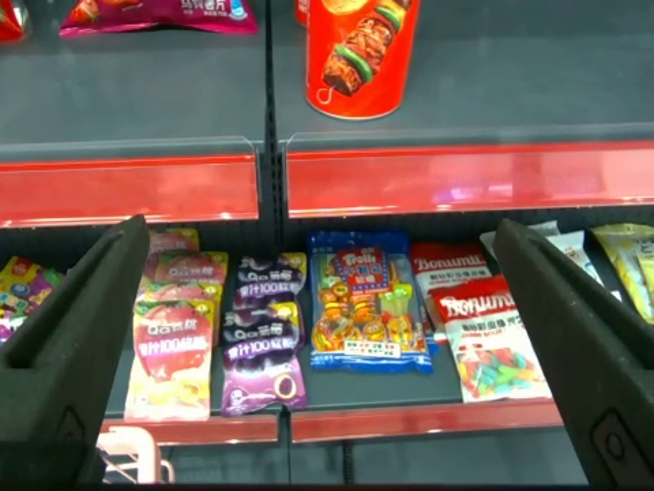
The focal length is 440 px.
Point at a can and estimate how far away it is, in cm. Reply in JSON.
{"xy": [360, 29], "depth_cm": 23.9}
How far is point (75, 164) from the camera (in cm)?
25.5
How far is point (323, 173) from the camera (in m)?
0.258
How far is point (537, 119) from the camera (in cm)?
26.7
